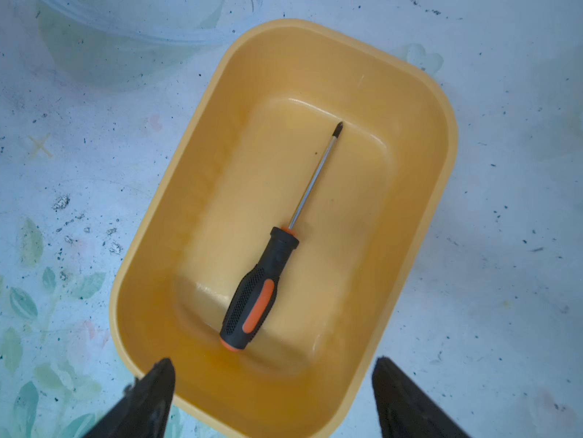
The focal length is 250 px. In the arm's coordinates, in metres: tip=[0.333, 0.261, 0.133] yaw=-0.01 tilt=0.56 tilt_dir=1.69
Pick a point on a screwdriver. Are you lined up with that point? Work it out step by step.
Screwdriver: pixel (255, 292)
Spot straight below the gripper: (284, 305)
Error right in the picture: about -0.019 m
Error up in the picture: about 0.015 m
Picture right, in the arm's axes = (cos(yaw), sin(yaw)) = (cos(-0.01), sin(-0.01)) = (1.000, -0.010)
Picture up, in the arm's axes = (-sin(yaw), cos(yaw)) = (0.010, 1.000)
Move = error right * picture right + error up * picture up = -0.019 * (1.000, -0.010) + 0.015 * (0.010, 1.000) = (-0.019, 0.015) m
Target = tip + move = (0.333, 0.261) + (-0.019, 0.015) = (0.314, 0.276) m
Length of the move = sqrt((-0.019)^2 + 0.015^2) = 0.024 m
Lined up (within 0.02 m)? 0.024 >= 0.02, so no
